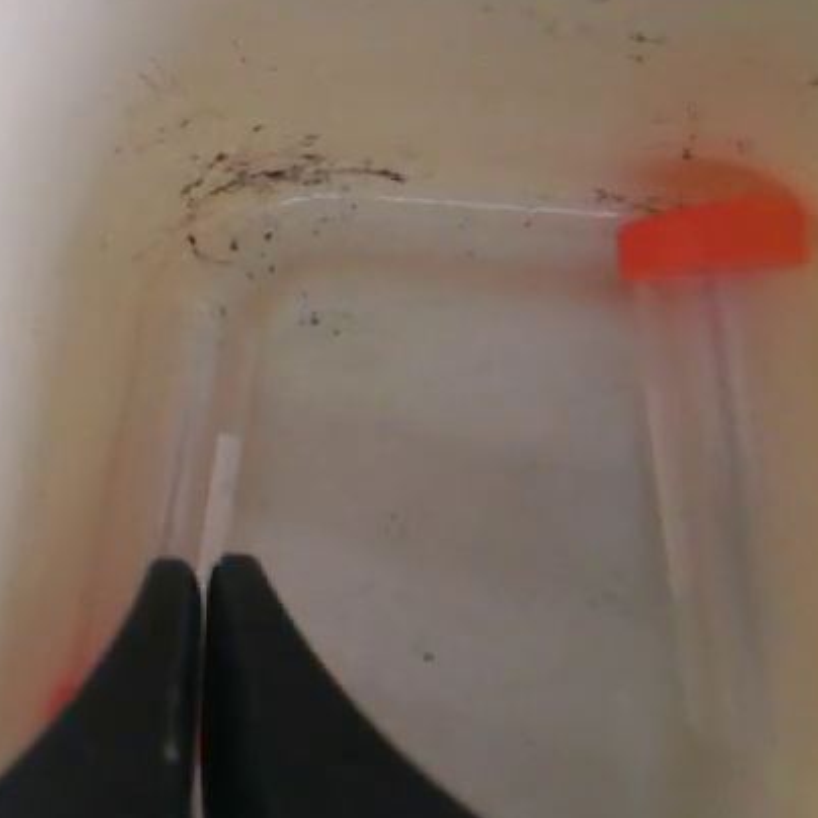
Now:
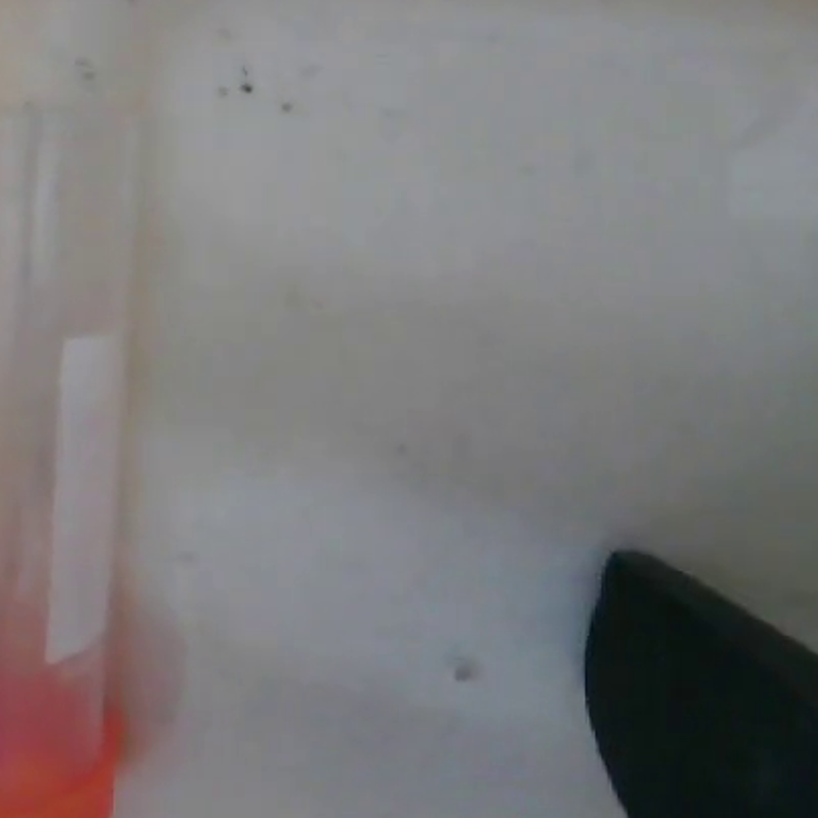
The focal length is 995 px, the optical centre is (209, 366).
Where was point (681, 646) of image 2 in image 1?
on the gripper
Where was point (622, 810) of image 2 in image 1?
on the gripper
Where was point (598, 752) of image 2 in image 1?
on the gripper
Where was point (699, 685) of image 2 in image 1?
on the gripper
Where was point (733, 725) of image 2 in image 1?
on the gripper
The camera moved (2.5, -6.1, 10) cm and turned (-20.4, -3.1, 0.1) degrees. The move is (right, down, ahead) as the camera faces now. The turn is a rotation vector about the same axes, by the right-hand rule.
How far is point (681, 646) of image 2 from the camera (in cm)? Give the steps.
Match in image 1: it moves with the camera, so can't triangulate
Depth by eye ≈ 9.3 cm
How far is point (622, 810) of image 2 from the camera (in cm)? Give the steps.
Match in image 1: it moves with the camera, so can't triangulate
Depth by eye ≈ 9.4 cm
